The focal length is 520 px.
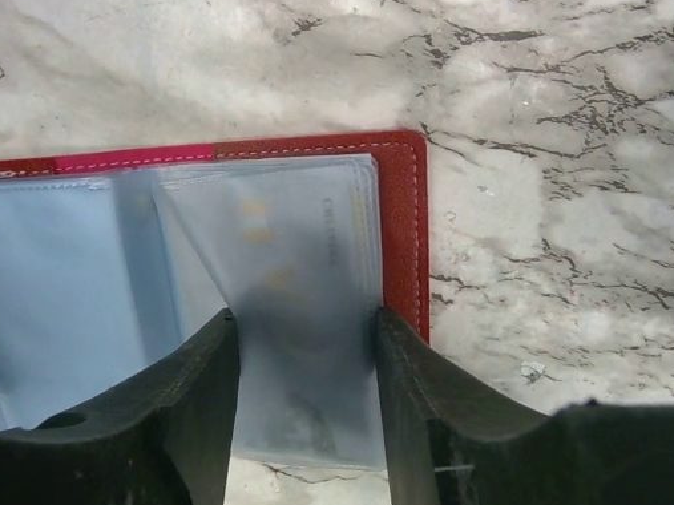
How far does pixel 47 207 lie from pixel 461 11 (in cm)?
12.0

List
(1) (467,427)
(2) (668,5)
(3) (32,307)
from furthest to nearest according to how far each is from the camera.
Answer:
(3) (32,307) → (2) (668,5) → (1) (467,427)

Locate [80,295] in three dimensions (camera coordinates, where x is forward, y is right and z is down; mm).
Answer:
(148, -74, 12)

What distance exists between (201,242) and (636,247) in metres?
0.122

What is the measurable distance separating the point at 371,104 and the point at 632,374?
0.116 meters

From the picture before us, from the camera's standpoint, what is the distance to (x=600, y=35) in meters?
0.129

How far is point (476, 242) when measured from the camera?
0.149 meters

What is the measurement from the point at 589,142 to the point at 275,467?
0.469ft

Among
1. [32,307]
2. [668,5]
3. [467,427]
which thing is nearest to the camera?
[467,427]

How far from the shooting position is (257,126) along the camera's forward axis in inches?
5.55

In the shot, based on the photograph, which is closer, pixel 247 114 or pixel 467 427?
pixel 467 427

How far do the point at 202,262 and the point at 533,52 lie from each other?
0.103m

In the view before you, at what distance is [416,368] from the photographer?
0.320 ft

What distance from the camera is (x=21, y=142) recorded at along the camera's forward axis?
0.476 ft

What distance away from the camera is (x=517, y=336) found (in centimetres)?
15.9

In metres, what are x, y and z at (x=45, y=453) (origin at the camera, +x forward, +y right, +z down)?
(0.047, -0.026, 0.018)

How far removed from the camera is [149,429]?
0.072 m

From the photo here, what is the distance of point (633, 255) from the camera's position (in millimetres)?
148

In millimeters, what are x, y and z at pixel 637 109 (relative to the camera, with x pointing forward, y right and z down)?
(135, 78, -37)

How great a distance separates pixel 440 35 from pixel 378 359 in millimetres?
87

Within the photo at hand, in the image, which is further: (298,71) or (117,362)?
(117,362)

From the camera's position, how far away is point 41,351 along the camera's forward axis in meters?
0.156

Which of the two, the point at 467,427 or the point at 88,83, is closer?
the point at 467,427
